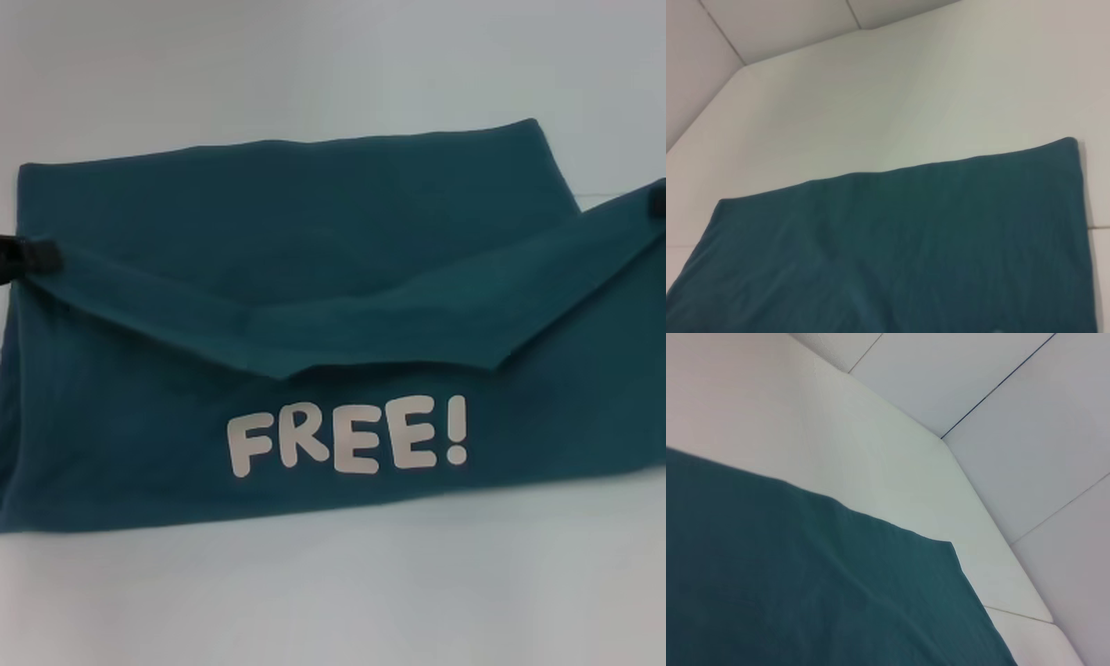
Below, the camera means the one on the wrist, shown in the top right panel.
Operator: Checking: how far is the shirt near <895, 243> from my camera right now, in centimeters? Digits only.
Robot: 46.1
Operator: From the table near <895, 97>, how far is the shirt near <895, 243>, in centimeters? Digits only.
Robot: 30.4
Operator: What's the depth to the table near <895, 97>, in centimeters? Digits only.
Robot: 69.0
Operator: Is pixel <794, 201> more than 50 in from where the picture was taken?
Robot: No.
